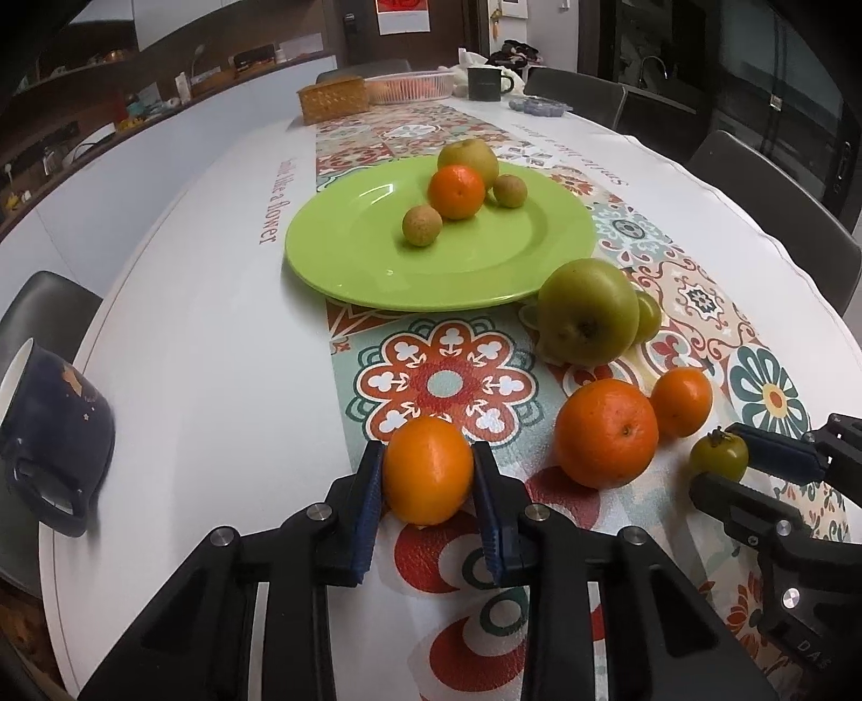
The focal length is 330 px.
Verify: width of the small orange at (428, 471) > 1 cm? Reply YES or NO.
YES
Along the viewing direction, how far away is the smaller orange at (681, 402)?
About 10.7 cm
Which one's nearer, the green plate or the green apple?
The green apple
Which object, the small orange at (428, 471) or the pink basket, has more distance to the camera?
The pink basket
Quick one: depth of the wicker box?
About 54.8 cm
